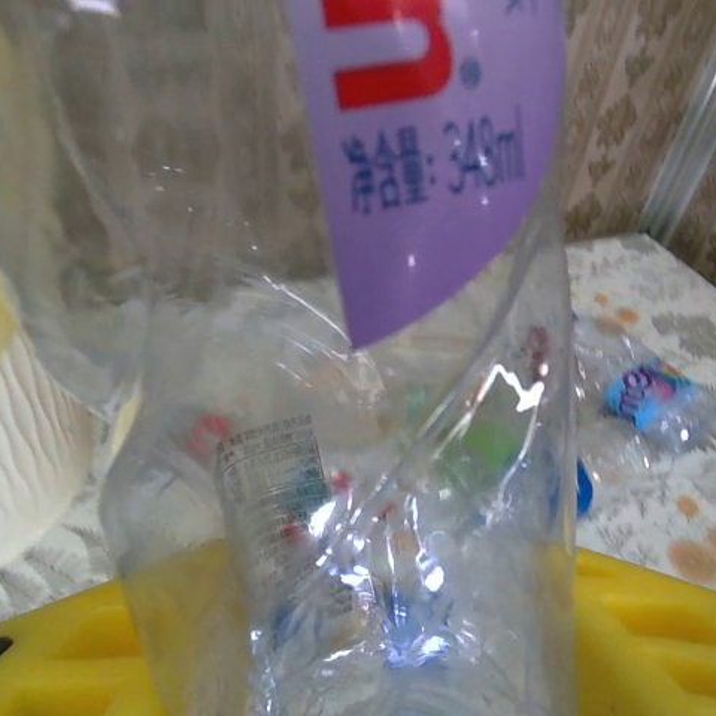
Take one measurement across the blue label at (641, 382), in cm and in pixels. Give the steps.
Real span ≈ 4.6 cm
Opposite edges: (631, 369), (662, 408)
Apparent span = √((662 − 631)² + (408 − 369)²) = 50 px
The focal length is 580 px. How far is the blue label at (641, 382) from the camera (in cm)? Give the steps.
Depth = focal length × real span ÷ apparent span = 580 × 4.6 ÷ 50 = 53.4 cm
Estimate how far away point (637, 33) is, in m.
0.69
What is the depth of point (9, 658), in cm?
6.1
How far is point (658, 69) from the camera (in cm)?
73.4
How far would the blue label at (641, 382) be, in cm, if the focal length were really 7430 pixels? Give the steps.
Depth = focal length × real span ÷ apparent span = 7430 × 4.6 ÷ 50 = 683.6 cm
